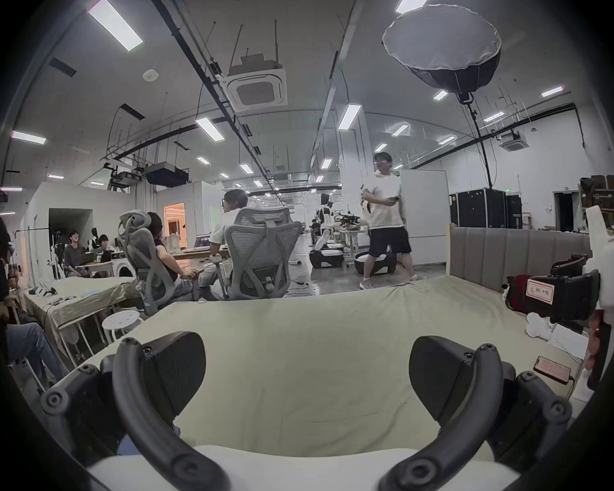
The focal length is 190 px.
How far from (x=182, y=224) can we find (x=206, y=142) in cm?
324.7

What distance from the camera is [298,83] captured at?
398.0 centimetres

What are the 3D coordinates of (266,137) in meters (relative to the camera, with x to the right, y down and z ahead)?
(-1.624, -4.299, 6.611)

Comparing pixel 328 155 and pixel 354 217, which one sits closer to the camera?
pixel 354 217

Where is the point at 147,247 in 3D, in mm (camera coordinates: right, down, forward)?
(-1125, 15, 1012)

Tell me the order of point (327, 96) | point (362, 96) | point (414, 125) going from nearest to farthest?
point (327, 96) < point (362, 96) < point (414, 125)

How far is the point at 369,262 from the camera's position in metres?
2.46

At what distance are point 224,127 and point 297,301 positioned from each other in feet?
20.84

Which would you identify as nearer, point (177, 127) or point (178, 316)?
point (178, 316)

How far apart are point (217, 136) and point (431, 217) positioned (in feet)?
16.58

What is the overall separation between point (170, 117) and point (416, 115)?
8.34 m

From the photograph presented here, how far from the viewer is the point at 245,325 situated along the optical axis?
784 millimetres

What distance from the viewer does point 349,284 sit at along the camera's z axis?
8.852 feet

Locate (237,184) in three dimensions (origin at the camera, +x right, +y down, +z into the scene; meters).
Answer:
(-3.094, -2.732, 7.792)

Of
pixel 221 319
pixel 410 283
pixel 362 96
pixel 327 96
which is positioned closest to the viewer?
pixel 221 319

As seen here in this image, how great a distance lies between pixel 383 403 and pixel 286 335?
455mm

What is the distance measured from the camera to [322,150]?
6.97m

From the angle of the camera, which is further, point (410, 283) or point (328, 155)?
point (328, 155)

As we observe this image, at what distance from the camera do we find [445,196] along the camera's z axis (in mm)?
2786

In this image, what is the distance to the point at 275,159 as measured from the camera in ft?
25.82

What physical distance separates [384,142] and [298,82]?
4114mm

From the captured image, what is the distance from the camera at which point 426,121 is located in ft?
17.99

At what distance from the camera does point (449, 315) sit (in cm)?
63.2
